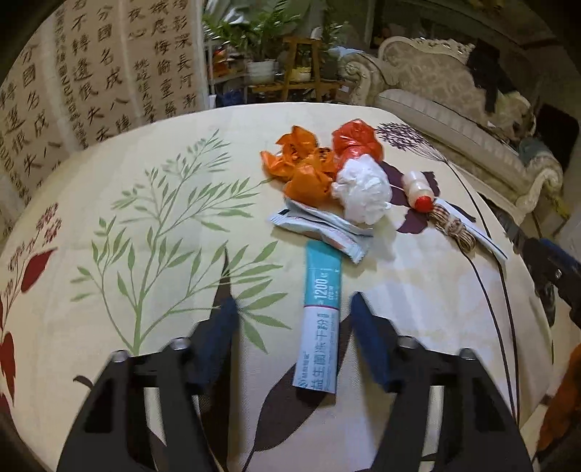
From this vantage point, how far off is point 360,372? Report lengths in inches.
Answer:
Looks like 4 inches.
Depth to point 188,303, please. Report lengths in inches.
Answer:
About 5 inches.
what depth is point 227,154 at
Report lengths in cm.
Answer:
Its depth is about 22 centimetres.
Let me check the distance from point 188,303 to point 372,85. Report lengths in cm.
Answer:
Roughly 165 centimetres.
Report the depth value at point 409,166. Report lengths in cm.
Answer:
About 23 centimetres from the camera.
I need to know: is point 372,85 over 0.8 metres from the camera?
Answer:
yes
